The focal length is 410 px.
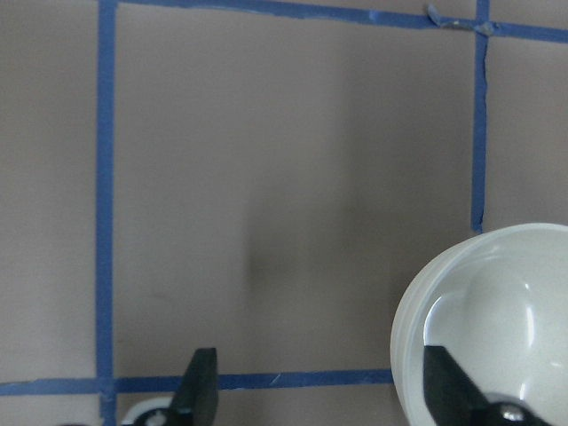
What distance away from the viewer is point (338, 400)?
27.4 cm

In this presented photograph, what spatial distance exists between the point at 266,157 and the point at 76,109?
0.119m

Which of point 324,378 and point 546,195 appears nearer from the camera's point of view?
point 324,378

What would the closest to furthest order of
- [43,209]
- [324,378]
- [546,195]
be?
[43,209]
[324,378]
[546,195]

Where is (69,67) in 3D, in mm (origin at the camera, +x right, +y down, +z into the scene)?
(-131, -89, 249)

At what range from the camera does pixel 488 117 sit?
287 mm

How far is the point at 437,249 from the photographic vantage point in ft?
0.928

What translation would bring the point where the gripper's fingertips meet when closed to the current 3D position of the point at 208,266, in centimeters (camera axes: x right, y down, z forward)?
(-6.2, -2.4, 10.1)

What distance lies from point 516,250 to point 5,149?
0.317 meters

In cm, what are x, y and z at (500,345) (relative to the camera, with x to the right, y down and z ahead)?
(14.7, 9.0, 28.2)

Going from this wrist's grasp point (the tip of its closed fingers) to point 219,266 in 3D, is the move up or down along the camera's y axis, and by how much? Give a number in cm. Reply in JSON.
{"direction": "up", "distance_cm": 2.4}

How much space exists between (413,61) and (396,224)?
0.365 ft

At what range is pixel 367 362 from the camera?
0.276 metres

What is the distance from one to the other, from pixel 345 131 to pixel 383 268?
0.095 metres

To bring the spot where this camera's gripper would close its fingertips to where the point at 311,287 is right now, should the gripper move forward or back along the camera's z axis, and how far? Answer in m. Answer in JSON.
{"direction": "forward", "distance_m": 0.110}

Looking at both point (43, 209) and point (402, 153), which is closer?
point (43, 209)

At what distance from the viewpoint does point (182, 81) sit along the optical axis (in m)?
0.258

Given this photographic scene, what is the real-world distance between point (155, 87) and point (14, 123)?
0.086 metres

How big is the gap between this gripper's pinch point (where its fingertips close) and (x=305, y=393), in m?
0.126

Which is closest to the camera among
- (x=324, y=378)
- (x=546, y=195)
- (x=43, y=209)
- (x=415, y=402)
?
(x=415, y=402)

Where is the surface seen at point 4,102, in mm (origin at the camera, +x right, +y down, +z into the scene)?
(-168, -67, 244)

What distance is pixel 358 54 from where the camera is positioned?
0.273m

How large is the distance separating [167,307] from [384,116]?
0.188 m

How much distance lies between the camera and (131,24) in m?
0.253

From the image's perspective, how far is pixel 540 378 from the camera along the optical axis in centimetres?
27.6

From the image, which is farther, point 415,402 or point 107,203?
point 107,203

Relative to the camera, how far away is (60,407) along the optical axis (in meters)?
0.250
